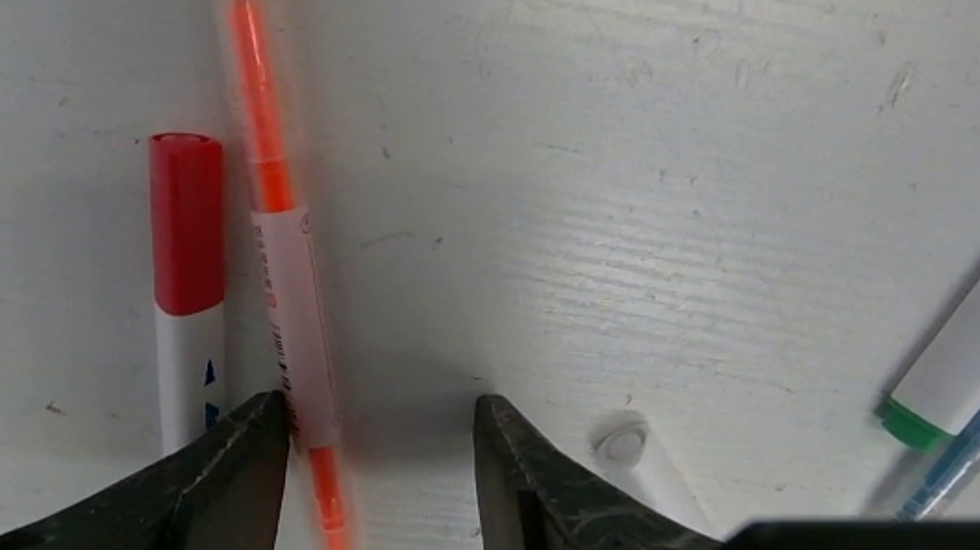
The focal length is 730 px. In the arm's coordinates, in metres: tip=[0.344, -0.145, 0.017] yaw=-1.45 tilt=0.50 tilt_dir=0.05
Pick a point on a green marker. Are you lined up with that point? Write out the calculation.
Green marker: pixel (956, 367)
Where the gripper would land: (378, 406)
Error right in the image ≈ 0.111 m
Error up in the image ≈ 0.012 m
Image right, in the arm's axes = (cos(yaw), sin(yaw)) = (cos(-1.45), sin(-1.45)) = (0.121, -0.993)
Image up, in the arm's axes = (-sin(yaw), cos(yaw)) = (0.993, 0.121)
Move = error right · image right + error up · image up = 0.111 · (0.121, -0.993) + 0.012 · (0.993, 0.121) = (0.025, -0.109) m
Goal = tip + move = (0.344, -0.145) + (0.025, -0.109) = (0.369, -0.254) m
Length of the move = √(0.025² + (-0.109)²) = 0.112 m
Lined up (within 0.02 m)? 0.112 ≥ 0.02, so no
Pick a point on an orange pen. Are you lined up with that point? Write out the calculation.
Orange pen: pixel (271, 191)
Where the gripper would land: (378, 406)
Error right in the image ≈ -0.018 m
Error up in the image ≈ 0.045 m
Image right, in the arm's axes = (cos(yaw), sin(yaw)) = (cos(-1.45), sin(-1.45)) = (0.121, -0.993)
Image up, in the arm's axes = (-sin(yaw), cos(yaw)) = (0.993, 0.121)
Move = error right · image right + error up · image up = -0.018 · (0.121, -0.993) + 0.045 · (0.993, 0.121) = (0.043, 0.023) m
Goal = tip + move = (0.344, -0.145) + (0.043, 0.023) = (0.387, -0.122) m
Length of the move = √(0.043² + 0.023²) = 0.049 m
Lined up (within 0.02 m)? 0.049 ≥ 0.02, so no
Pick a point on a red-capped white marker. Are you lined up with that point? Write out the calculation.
Red-capped white marker: pixel (188, 275)
Where the gripper would land: (378, 406)
Error right in the image ≈ -0.033 m
Error up in the image ≈ 0.031 m
Image right, in the arm's axes = (cos(yaw), sin(yaw)) = (cos(-1.45), sin(-1.45)) = (0.121, -0.993)
Image up, in the arm's axes = (-sin(yaw), cos(yaw)) = (0.993, 0.121)
Move = error right · image right + error up · image up = -0.033 · (0.121, -0.993) + 0.031 · (0.993, 0.121) = (0.027, 0.037) m
Goal = tip + move = (0.344, -0.145) + (0.027, 0.037) = (0.371, -0.108) m
Length of the move = √(0.027² + 0.037²) = 0.046 m
Lined up (within 0.02 m)? 0.046 ≥ 0.02, so no
